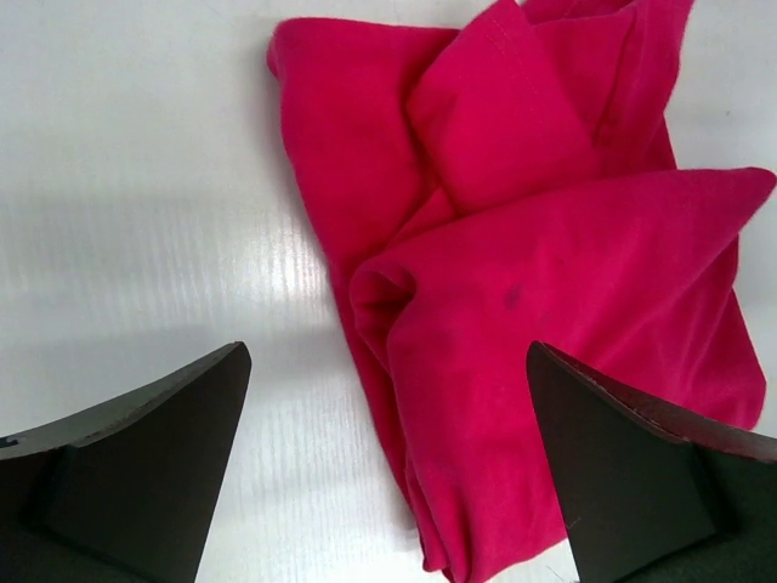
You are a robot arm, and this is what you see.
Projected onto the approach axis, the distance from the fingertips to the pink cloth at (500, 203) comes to 7.8 cm.
